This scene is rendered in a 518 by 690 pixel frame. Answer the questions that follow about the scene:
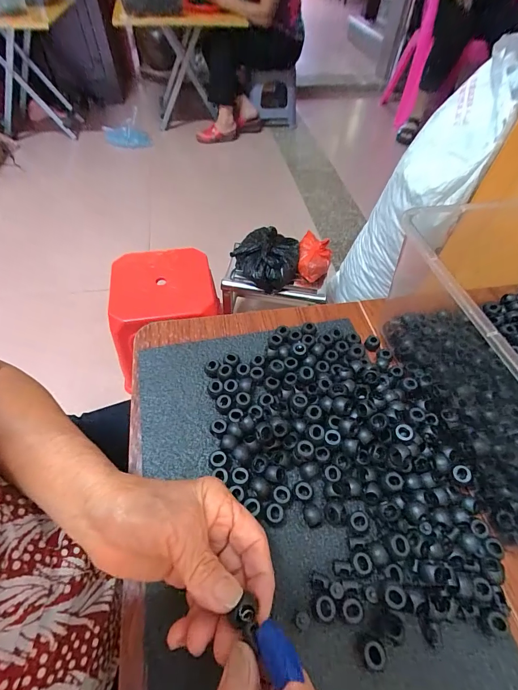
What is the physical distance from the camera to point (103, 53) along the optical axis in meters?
1.99

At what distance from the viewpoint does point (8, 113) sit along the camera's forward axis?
5.868ft

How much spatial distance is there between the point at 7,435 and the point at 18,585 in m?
0.10

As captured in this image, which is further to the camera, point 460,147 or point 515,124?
point 460,147

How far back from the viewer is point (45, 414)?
0.28m

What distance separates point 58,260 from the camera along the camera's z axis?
55.90 inches

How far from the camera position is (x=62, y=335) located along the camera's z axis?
1522 millimetres

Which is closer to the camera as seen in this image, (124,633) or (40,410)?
(124,633)

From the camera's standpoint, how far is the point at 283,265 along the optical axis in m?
0.89

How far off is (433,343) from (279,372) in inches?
7.30

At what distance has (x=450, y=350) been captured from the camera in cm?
36.6

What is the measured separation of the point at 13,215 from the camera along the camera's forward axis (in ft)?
4.85

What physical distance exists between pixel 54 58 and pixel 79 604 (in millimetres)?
2460

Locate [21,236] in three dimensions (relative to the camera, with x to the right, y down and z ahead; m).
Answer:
(-1.050, -0.479, 1.449)

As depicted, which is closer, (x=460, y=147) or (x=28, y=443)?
(x=28, y=443)

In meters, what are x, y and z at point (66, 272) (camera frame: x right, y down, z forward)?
(-0.830, -0.311, 1.411)

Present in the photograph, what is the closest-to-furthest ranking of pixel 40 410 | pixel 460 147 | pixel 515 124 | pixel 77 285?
pixel 40 410, pixel 515 124, pixel 460 147, pixel 77 285

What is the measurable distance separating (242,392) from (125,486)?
0.457 feet

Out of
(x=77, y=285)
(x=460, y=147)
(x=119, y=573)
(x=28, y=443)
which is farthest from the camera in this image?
(x=77, y=285)

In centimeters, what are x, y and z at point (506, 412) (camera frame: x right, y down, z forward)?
(23.7, 6.4, 31.4)

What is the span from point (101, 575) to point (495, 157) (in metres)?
0.78

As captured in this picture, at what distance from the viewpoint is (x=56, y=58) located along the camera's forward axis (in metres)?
1.76
